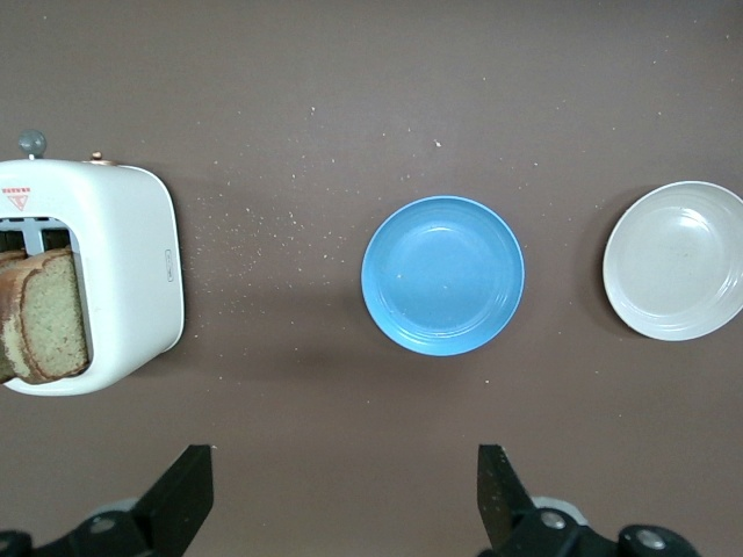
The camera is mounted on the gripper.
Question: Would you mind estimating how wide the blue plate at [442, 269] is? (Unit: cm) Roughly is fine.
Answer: 20 centimeters.

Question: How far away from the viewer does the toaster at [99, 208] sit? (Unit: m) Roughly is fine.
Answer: 0.40 meters.

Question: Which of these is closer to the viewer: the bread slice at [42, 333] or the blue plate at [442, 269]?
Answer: The bread slice.

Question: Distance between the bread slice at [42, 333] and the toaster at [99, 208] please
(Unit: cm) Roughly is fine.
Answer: 12 centimeters.

